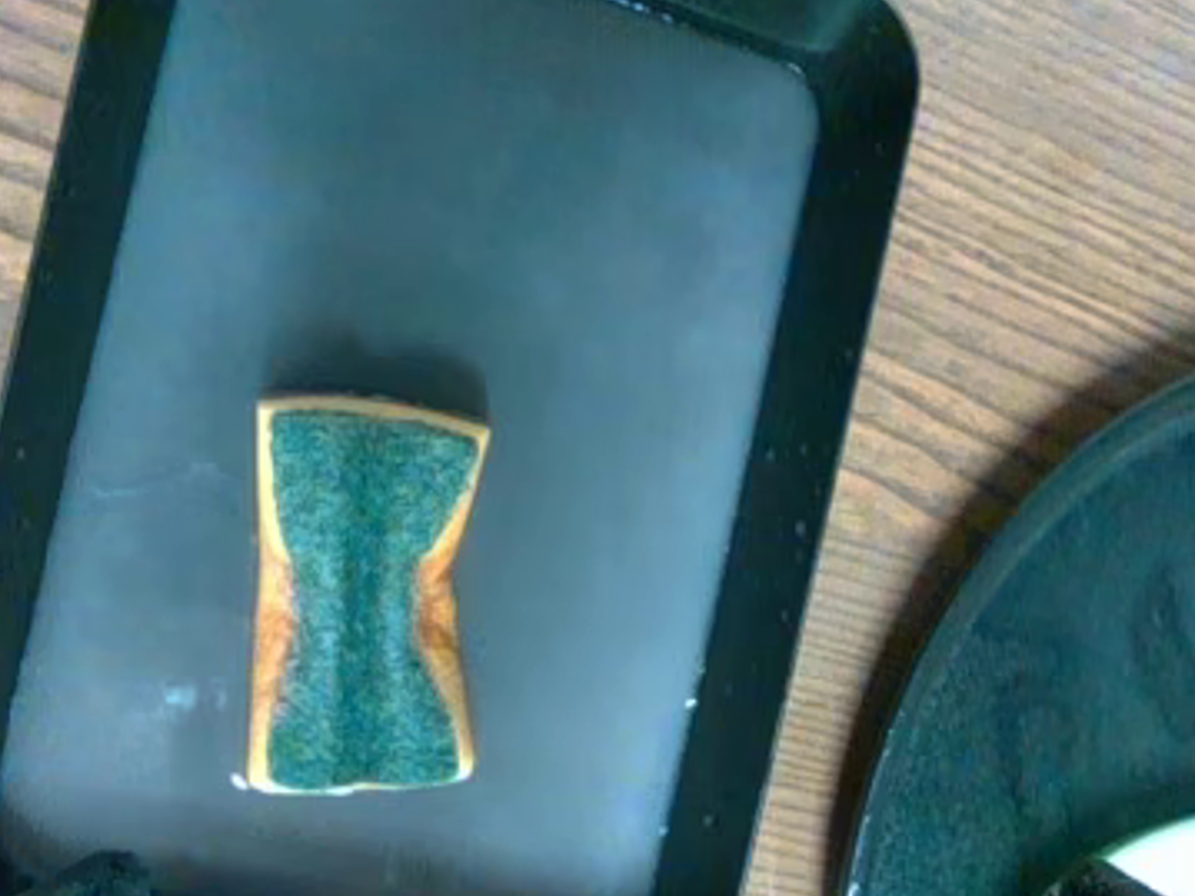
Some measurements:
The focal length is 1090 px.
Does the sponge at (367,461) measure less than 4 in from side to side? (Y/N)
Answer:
Y.
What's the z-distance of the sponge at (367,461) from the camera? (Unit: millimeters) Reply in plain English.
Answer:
Measured from the camera, the sponge at (367,461) is 248 mm away.
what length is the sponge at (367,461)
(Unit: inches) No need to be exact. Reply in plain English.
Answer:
The span of the sponge at (367,461) along its longest direction is 4 in.
